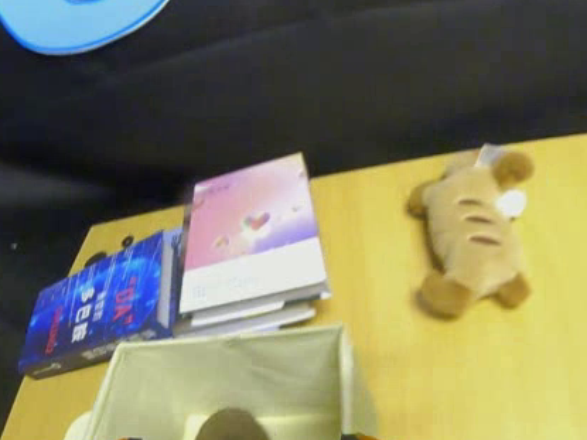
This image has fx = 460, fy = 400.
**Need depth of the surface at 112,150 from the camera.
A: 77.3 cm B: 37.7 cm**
A: 77.3 cm

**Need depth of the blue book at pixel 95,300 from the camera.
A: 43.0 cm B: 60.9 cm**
B: 60.9 cm

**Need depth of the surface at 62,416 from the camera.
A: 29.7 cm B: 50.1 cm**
B: 50.1 cm

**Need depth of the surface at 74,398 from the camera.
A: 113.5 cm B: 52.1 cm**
B: 52.1 cm

